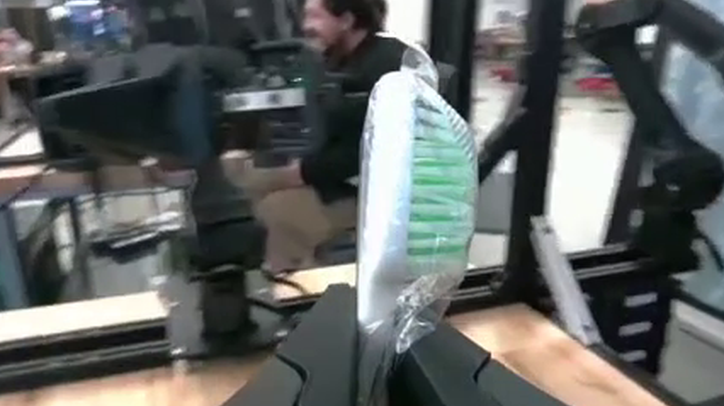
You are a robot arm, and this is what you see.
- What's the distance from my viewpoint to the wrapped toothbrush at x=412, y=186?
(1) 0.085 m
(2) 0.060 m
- (1) 0.085 m
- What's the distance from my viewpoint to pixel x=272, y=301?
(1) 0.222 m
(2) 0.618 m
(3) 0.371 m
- (2) 0.618 m
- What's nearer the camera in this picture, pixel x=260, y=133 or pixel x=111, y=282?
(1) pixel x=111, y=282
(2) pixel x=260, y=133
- (2) pixel x=260, y=133
